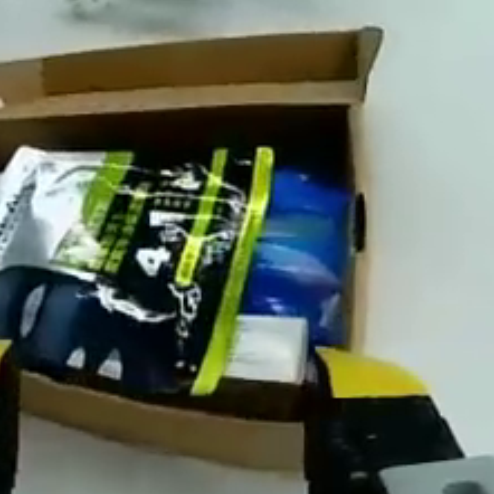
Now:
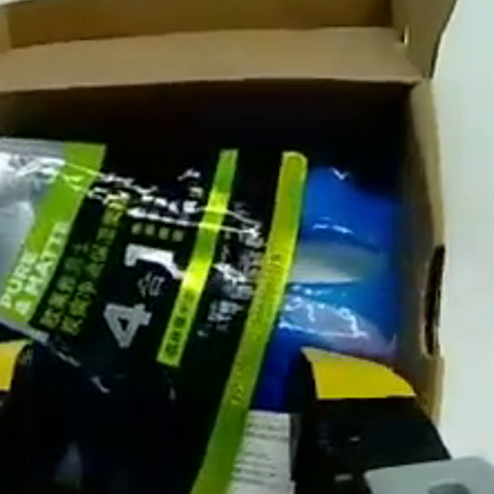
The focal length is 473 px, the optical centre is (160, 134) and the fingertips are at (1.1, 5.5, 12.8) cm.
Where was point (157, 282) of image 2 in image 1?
[173, 233]
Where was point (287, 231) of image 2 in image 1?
[261, 198]
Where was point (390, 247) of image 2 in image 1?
[335, 214]
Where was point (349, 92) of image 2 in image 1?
[304, 113]
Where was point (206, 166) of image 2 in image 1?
[205, 160]
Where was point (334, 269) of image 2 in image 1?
[296, 229]
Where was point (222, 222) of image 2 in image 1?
[217, 195]
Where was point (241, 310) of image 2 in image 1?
[231, 247]
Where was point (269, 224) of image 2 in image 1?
[248, 194]
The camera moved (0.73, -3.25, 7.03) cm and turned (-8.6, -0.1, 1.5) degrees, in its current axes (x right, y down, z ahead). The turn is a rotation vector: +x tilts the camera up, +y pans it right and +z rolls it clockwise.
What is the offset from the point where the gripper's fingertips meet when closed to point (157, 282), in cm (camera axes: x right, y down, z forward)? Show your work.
Same point in image 1: (173, 233)
Lens distortion: small
With the camera's turn undone = (173, 233) rotated by (8.6, 0.1, -1.5) degrees = (175, 160)
Parallax in y = 160 - 282 = -122 px
Pixels from centre = 160 - 134 = 26 px
Depth = (focal length · move down - pixels from centre · move ahead) / parallax = (473 · (-3.25) - 26 · 7.03) / (-122) = (-1537.25 - 182.78) / (-122) = -1720.03 / (-122) = 14.1 cm
Right of the camera ≈ -0.1 cm
Down from the camera ≈ 4.6 cm
Offset = (right, down, depth) - fingertips = (-0.1, 4.6, 14.1) - (1.1, 5.5, 12.8) = (-1.2, -0.9, 1.3) cm
Between the fingers? maybe
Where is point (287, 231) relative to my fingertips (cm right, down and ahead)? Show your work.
Same point in image 1: (261, 198)
Lens distortion: small
With the camera's turn undone = (261, 198) rotated by (8.6, 0.1, -1.5) degrees = (262, 124)
Parallax in y = 124 - 231 = -107 px
Pixels from centre = 124 - 134 = -10 px
Depth = (focal length · move down - pixels from centre · move ahead) / parallax = (473 · (-3.25) - (-10) · 7.03) / (-107) = (-1537.25 - (-70.3)) / (-107) = -1466.95 / (-107) = 13.7 cm
Right of the camera ≈ 3.8 cm
Down from the camera ≈ 2.9 cm
Offset = (right, down, depth) - fingertips = (3.8, 2.9, 13.7) - (1.1, 5.5, 12.8) = (2.7, -2.6, 0.9) cm
Between the fingers? no
